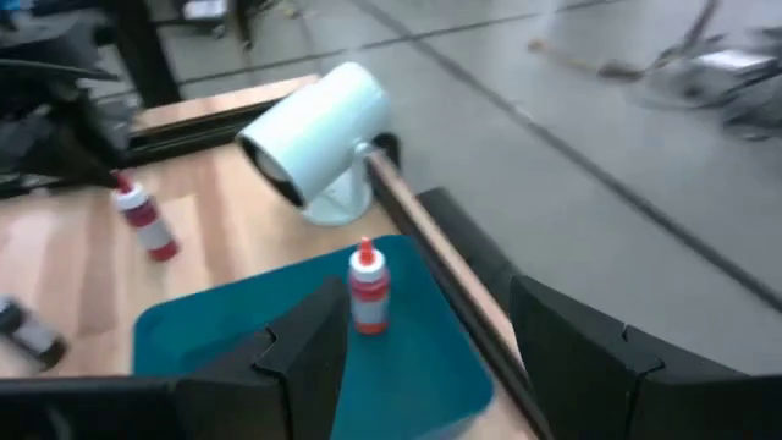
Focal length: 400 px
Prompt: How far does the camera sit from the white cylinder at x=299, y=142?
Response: 39.9cm

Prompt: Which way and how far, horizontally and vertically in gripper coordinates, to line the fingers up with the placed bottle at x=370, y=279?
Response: left 2.9cm / down 10.7cm

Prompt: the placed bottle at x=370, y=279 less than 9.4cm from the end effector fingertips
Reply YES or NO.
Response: NO

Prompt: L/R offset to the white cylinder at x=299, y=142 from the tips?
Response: left 10.4cm

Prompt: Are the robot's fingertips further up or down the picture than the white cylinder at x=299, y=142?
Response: down

